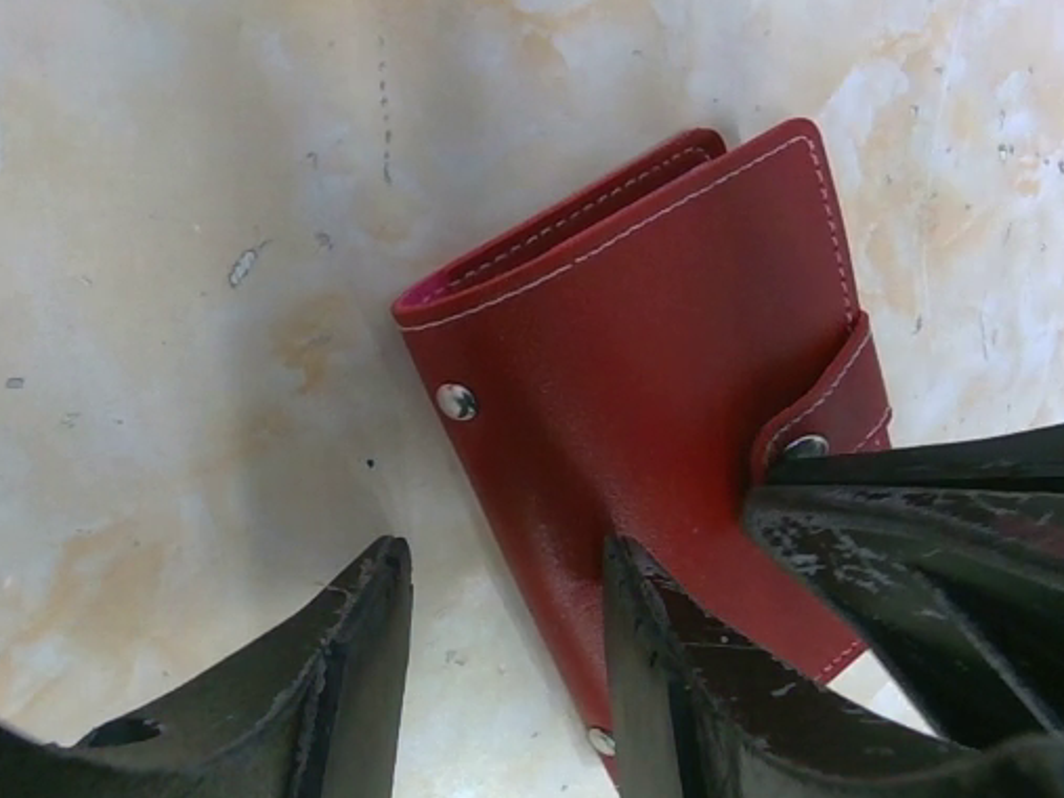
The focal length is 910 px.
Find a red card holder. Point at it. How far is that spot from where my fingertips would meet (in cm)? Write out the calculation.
Where the fingertips would meet: pixel (501, 559), depth ≈ 14.9 cm
Red card holder: pixel (639, 341), depth ≈ 14.5 cm
Forward = object depth - fingertip depth = 14.5 - 14.9 = -0.4 cm
Right of the fingertips ≈ 2.2 cm
Down from the fingertips ≈ -3.5 cm
Straight-line distance = sqrt(forward^2 + right^2 + down^2) = sqrt((-0.4)^2 + 2.2^2 + (-3.5)^2) = 4.2 cm
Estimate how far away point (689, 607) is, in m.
0.110
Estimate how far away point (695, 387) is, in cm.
15.1
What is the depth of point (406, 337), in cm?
13.8
